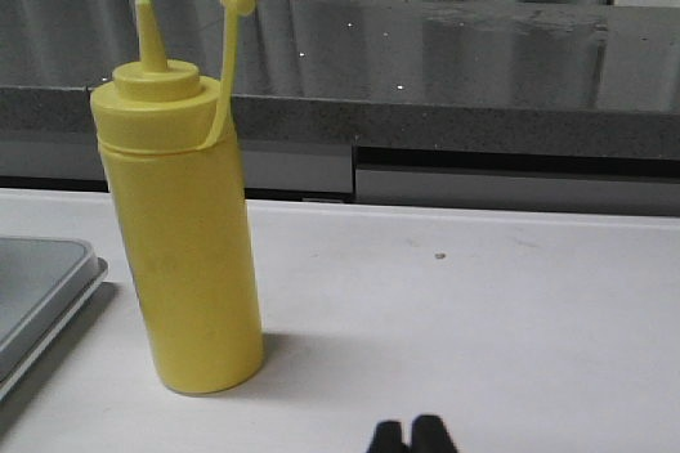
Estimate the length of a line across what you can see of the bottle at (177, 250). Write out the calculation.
True size ≈ 17.5 cm
Endpoints: (173, 60), (181, 392)
Size in the image = sqrt((181 - 173)^2 + (392 - 60)^2) = 332 px
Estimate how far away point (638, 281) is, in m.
0.48
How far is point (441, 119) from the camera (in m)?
0.53
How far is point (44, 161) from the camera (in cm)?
59.2
